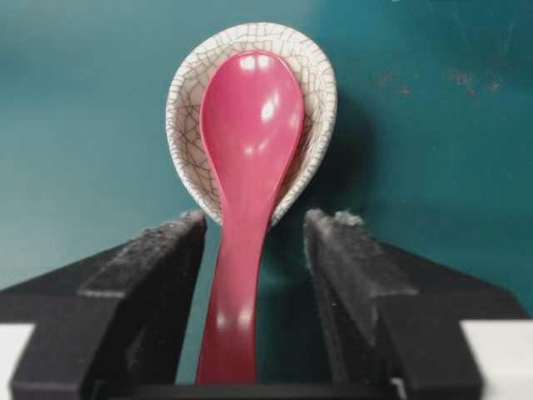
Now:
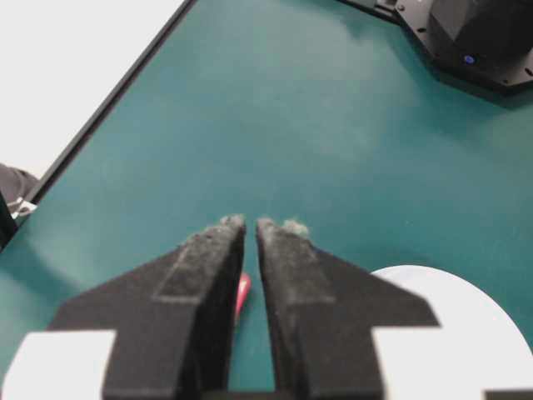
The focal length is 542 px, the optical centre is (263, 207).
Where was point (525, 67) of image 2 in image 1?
out of view
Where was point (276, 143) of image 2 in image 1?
out of view
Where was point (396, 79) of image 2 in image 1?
out of view
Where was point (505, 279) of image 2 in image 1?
out of view
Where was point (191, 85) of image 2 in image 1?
out of view
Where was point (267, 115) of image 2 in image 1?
out of view
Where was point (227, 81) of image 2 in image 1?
out of view
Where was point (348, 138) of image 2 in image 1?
out of view
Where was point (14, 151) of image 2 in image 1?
out of view
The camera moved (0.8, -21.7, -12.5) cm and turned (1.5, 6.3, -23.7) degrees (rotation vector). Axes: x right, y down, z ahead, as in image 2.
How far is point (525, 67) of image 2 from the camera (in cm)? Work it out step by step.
In image 1: out of view, so can't triangulate
Depth by eye ≈ 55.9 cm
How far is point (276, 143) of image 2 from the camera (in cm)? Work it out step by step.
In image 1: out of view, so can't triangulate
Depth by eye ≈ 49.2 cm
